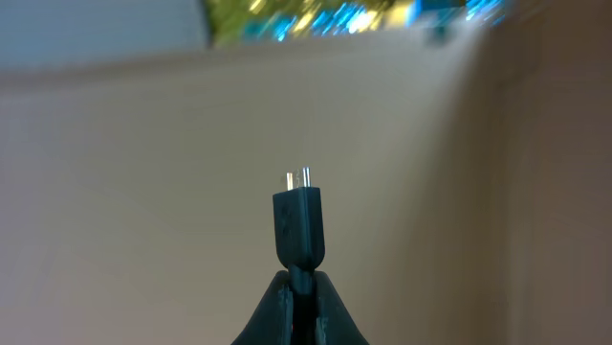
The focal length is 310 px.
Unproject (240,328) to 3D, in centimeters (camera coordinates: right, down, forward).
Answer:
(-11.4, 28.5, 56.2)

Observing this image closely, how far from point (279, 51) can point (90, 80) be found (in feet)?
0.950

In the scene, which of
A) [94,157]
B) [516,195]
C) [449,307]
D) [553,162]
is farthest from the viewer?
[449,307]

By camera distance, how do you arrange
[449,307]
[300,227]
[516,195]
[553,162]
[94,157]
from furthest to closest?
[449,307]
[516,195]
[553,162]
[94,157]
[300,227]

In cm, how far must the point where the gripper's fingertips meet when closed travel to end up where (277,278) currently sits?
1.3

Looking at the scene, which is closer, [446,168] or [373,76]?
[373,76]

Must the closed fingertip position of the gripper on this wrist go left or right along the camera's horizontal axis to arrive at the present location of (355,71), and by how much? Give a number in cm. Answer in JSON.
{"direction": "right", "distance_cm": 8.6}

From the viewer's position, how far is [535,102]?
1.662 ft

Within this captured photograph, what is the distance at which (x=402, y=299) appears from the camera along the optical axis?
0.608 metres

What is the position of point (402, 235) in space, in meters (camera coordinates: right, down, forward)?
(0.186, 0.119, 0.582)

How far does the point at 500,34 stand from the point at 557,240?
36.6 centimetres

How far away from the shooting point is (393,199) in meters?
0.564

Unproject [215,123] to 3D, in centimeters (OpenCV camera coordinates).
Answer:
(-13.6, -7.6, 48.4)

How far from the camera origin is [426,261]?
0.601 meters

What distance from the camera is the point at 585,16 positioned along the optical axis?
1.333 ft

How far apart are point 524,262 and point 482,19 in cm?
45.7

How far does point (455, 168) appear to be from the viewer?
1.885 ft

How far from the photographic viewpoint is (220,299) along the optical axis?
1.791ft

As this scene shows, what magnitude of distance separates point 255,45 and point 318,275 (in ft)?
1.528

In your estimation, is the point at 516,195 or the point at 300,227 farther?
the point at 516,195

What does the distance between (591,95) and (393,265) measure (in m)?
0.400

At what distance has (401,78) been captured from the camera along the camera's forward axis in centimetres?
52.4

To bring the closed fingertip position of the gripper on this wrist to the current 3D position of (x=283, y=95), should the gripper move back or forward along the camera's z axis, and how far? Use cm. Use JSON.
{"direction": "forward", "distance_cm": 40.3}

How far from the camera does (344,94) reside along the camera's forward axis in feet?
1.680

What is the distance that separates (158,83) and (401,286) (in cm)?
56.0

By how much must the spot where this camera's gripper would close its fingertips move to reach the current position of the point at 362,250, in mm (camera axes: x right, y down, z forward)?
(111, 111, 479)

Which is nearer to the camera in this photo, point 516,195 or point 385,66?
point 385,66
